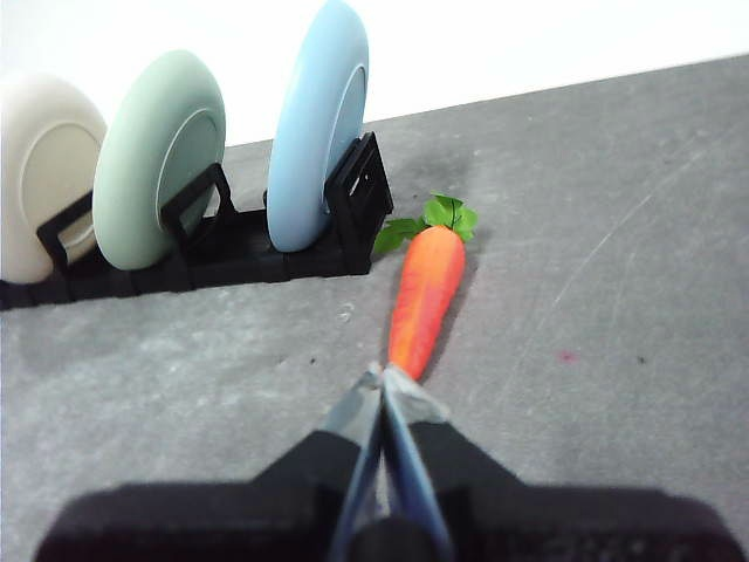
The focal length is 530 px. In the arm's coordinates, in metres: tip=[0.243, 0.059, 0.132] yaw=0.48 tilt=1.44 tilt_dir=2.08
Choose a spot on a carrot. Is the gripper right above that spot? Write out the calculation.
Carrot: at (435, 256)
Where the gripper would land: below the image
Offset right in the image ≈ 0.020 m
Offset up in the image ≈ 0.214 m
Image right, in the arm's axes = (cos(yaw), sin(yaw)) = (cos(0.48), sin(0.48)) = (0.887, 0.462)
Image up, in the arm's axes = (-sin(yaw), cos(yaw)) = (-0.462, 0.887)
Move = offset right × image right + offset up × image up = 0.020 × (0.887, 0.462) + 0.214 × (-0.462, 0.887) = (-0.081, 0.199) m
New position = tip + move = (0.243, 0.059) + (-0.081, 0.199) = (0.162, 0.258) m
Length of the move = √((-0.081)² + 0.199²) = 0.215 m
Lined up (within 0.02 m)? 0.215 ≥ 0.02, so no
